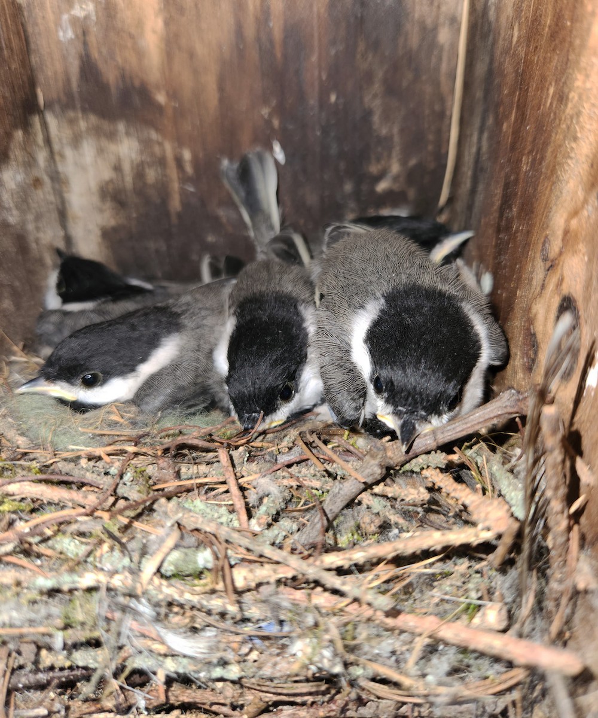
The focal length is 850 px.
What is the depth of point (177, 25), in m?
0.165
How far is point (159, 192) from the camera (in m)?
0.181
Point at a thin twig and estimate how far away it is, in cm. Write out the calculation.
Location: (233, 487)
Opposite edges: (221, 446), (246, 528)
Apparent span = √((246 − 221)² + (528 − 446)²) = 86 px
Real span ≈ 1.4 cm
Distance from the camera = focal length × real span ÷ apparent span = 850 × 1.4 ÷ 86 = 13.8 cm
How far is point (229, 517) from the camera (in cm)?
13.7
